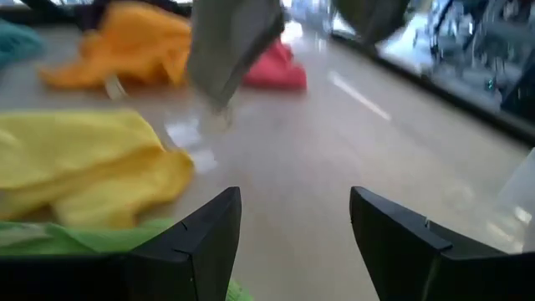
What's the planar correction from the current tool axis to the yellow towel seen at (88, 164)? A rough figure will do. left by 16 cm, then down by 3 cm
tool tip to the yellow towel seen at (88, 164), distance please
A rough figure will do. 20 cm
